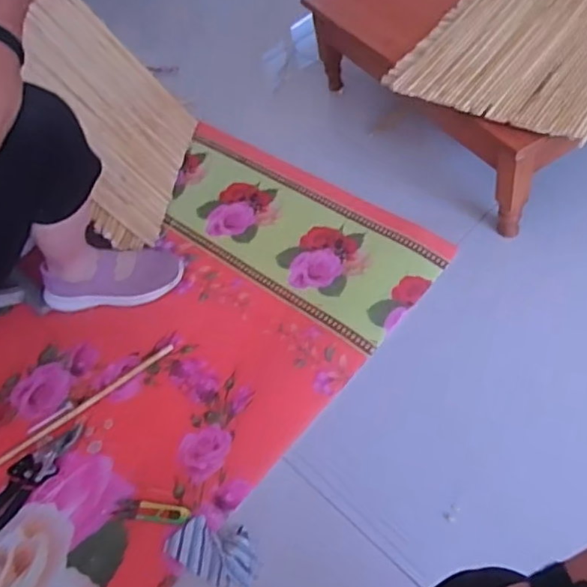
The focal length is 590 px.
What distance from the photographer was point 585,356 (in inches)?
34.40

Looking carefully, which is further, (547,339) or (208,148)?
(208,148)

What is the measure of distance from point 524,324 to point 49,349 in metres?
0.857

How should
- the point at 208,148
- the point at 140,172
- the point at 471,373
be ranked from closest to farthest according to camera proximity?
the point at 471,373
the point at 140,172
the point at 208,148

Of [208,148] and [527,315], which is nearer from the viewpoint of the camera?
[527,315]

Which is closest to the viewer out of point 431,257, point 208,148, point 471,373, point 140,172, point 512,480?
point 512,480

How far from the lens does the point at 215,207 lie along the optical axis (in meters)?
1.287

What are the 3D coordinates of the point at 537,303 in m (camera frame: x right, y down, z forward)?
(0.420, 0.017, 0.962)

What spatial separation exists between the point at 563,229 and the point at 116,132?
932 millimetres

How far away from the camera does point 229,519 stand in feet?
2.842

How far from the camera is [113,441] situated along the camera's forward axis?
99.3cm

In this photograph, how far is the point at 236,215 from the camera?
125.6 centimetres

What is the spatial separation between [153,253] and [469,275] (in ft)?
2.053

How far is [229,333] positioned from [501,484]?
52.1cm

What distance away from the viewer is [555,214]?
1125mm

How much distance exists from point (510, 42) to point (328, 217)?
0.472m

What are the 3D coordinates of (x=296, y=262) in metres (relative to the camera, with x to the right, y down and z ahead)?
(0.011, -0.061, 1.131)

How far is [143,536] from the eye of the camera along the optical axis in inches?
34.37

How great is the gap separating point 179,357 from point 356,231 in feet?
1.342

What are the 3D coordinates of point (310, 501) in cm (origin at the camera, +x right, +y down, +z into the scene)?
(2.9, 29.7, 85.4)

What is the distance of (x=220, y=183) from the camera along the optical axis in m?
1.318

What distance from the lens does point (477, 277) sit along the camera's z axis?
40.20 inches

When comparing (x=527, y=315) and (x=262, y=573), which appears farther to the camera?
(x=527, y=315)
